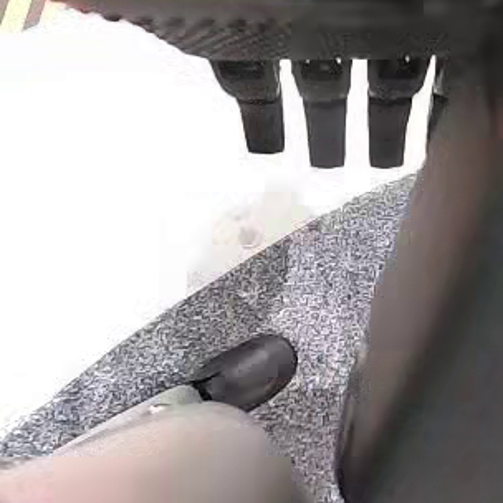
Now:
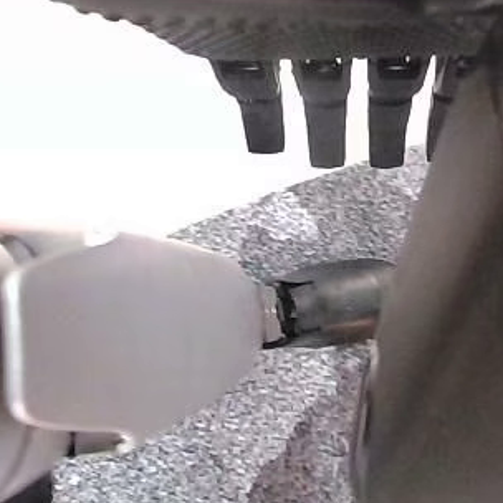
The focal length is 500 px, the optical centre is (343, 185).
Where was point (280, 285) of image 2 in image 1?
[194, 383]
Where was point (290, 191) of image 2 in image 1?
[187, 302]
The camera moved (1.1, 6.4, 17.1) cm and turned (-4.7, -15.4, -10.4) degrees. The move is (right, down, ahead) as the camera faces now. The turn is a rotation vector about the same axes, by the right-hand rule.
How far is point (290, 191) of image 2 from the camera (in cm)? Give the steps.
Same point in image 1: (187, 302)
Lens distortion: small
With the camera's turn undone = (187, 302) rotated by (4.7, 15.4, 10.4) degrees = (313, 239)
Disparity in y = 239 - 191 = 48 px
Pixels from centre = 239 - 185 = 54 px
Depth = (focal length · move down - pixels from centre · move ahead) / disparity = (500 · 6.4 - 54 · 17.1) / 48 = (3200 - 923.4) / 48 = 2276.6 / 48 = 47.4 cm
